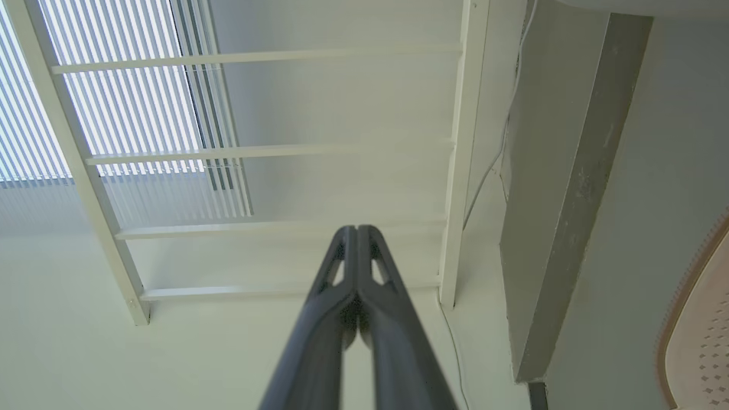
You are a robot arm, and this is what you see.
Operator: checking depth order, pixel (56, 216) or pixel (115, 79) nearer the camera?
Robot: pixel (115, 79)
Operator: Camera distance of pixel (532, 226), in cm? Just the number.
Robot: 87.7
Operator: Need depth of pixel (667, 170) from the camera. (Unit: cm) Just the number.
Robot: 57.6
Operator: Which object has the greater depth, pixel (660, 177) or pixel (518, 170)?
Robot: pixel (518, 170)
Operator: Is the camera more than 200 cm away from pixel (7, 320)?
Robot: Nope.
Operator: Estimate how far pixel (660, 177) lies from pixel (667, 170) in the physical scene. (Unit: cm) Just the number.
Robot: 1.8
Operator: Straight-line distance, pixel (532, 226) to pixel (56, 216), in cm? Just the number.
Robot: 134.0
